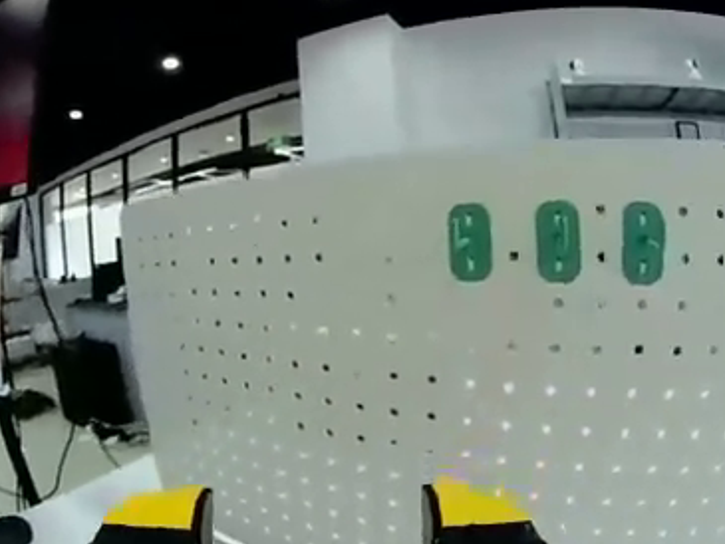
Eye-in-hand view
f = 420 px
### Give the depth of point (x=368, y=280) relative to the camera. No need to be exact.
1 ft

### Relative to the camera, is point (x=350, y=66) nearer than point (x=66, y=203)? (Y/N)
Y

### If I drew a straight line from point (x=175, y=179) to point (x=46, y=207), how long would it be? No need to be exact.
9 ft

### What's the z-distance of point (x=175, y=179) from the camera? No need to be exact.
14 ft

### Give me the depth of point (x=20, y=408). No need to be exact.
7 ft

